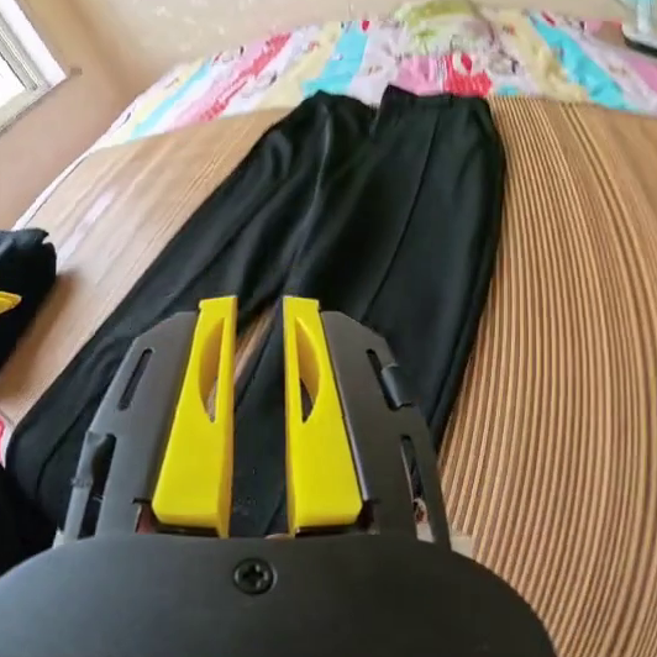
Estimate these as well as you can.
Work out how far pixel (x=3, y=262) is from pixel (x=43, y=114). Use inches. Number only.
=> 60
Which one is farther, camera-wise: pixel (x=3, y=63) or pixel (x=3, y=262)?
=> pixel (x=3, y=63)
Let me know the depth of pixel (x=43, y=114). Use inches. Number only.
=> 46
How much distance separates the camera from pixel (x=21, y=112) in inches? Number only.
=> 42
